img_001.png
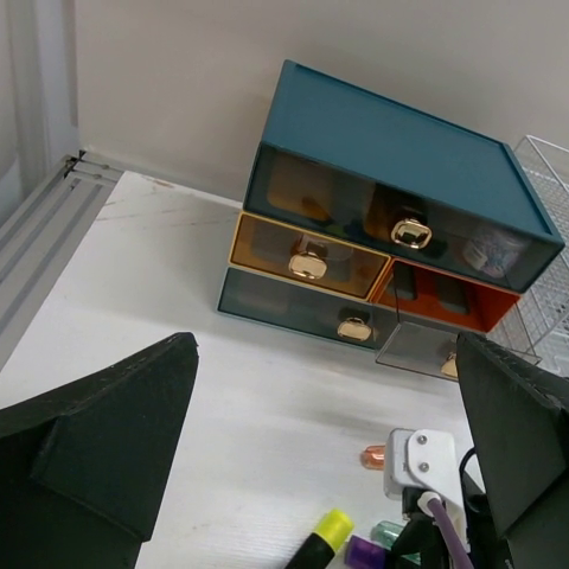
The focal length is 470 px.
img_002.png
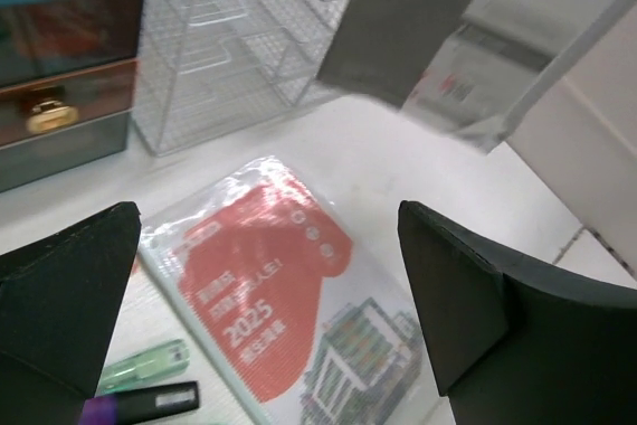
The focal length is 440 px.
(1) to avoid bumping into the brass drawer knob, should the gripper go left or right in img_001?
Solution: Left.
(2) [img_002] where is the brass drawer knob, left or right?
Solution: Left.
